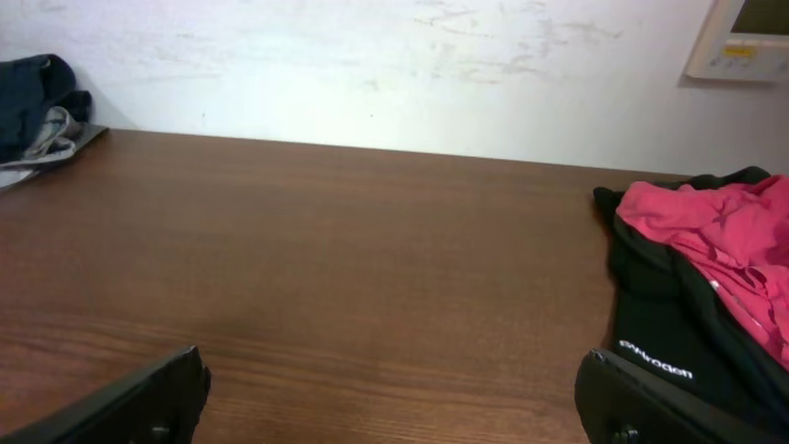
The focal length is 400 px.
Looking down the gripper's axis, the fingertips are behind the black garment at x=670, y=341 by 0.177 meters.
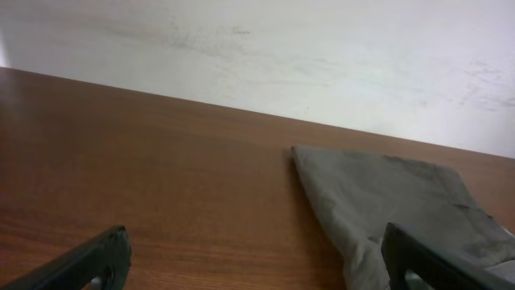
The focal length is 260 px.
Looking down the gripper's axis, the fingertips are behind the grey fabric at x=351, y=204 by 0.198 meters.
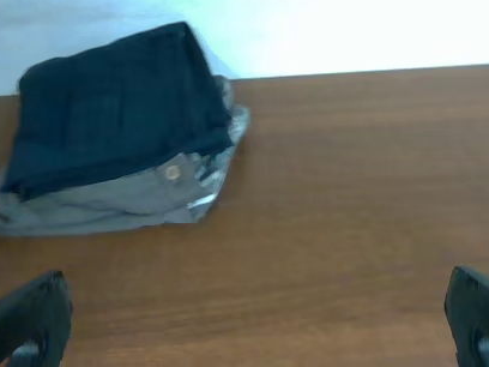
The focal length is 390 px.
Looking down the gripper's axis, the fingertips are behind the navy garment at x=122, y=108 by 0.379 meters.
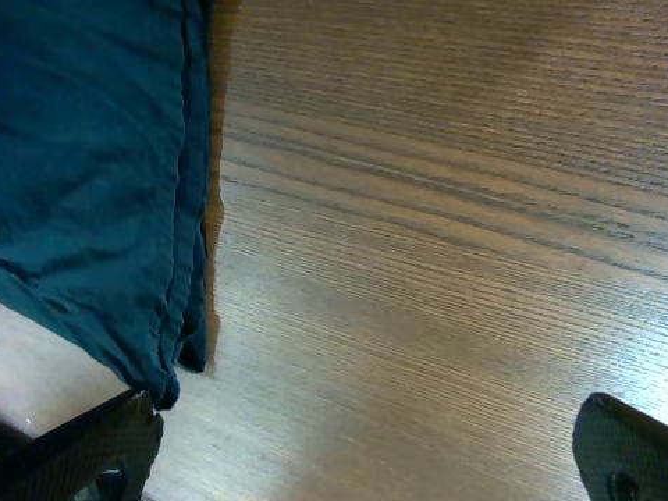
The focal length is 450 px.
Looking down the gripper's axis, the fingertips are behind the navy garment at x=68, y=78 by 0.171 meters.
